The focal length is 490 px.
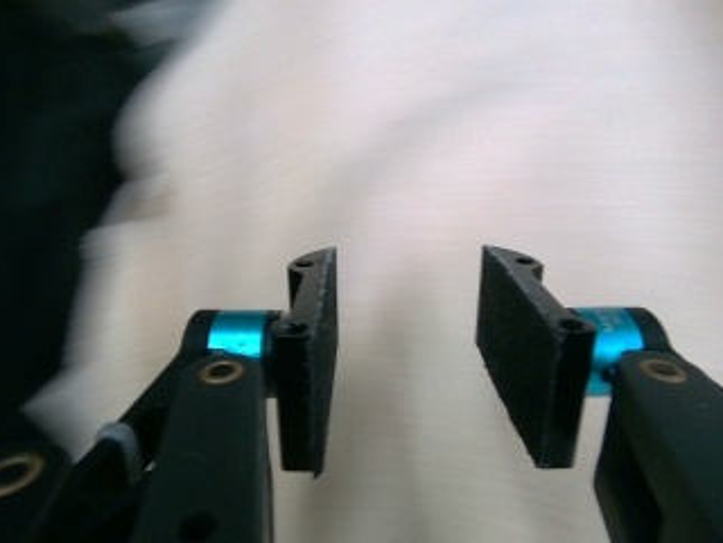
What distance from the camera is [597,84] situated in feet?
0.65

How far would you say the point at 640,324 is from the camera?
79 millimetres

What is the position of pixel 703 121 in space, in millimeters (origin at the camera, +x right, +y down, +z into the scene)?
(130, -57, 185)

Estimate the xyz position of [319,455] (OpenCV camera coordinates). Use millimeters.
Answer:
(-7, 31, 82)

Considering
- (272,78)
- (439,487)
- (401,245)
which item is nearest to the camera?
(439,487)

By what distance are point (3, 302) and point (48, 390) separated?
3.7cm

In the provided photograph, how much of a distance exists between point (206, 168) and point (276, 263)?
0.06 meters

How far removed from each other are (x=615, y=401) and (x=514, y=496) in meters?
0.07

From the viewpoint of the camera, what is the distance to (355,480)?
13.3 cm

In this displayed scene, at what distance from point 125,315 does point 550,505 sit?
0.16 meters

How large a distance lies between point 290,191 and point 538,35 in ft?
0.43

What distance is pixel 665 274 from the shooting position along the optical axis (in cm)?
15.6

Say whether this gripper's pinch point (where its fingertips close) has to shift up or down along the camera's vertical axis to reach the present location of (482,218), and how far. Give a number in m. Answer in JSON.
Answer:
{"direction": "up", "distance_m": 0.025}

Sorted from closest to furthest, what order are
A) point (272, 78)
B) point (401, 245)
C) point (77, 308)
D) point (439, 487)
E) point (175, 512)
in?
point (175, 512) → point (439, 487) → point (401, 245) → point (77, 308) → point (272, 78)

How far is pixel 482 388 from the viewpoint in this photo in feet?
0.47

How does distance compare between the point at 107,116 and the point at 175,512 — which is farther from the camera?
the point at 107,116

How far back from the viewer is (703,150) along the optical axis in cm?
17.9

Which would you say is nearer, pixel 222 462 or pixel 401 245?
pixel 222 462

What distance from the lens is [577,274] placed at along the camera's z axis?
0.518ft

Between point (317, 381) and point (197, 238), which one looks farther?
point (197, 238)

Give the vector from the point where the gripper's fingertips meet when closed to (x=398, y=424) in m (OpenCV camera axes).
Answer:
(0.002, 0.037, 0.026)

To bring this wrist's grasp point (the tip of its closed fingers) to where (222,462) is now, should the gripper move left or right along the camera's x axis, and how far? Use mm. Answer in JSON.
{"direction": "left", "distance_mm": 23}

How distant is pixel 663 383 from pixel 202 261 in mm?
157

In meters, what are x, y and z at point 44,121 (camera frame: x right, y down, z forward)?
(-0.140, -0.066, 0.214)

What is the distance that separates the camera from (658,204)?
0.17 meters

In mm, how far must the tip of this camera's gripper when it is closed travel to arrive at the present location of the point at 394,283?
49

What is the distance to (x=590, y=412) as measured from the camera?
12.1 cm
